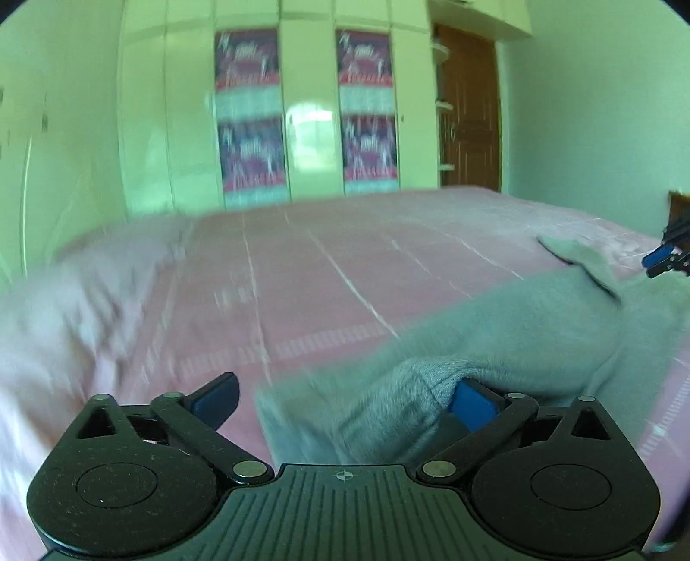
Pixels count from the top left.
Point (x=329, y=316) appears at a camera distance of 0.44 m.
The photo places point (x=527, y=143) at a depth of 2.59 m.
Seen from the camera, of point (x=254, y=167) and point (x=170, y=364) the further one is point (x=254, y=167).
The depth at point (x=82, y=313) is 0.37 m.
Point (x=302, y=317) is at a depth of 0.45 m.
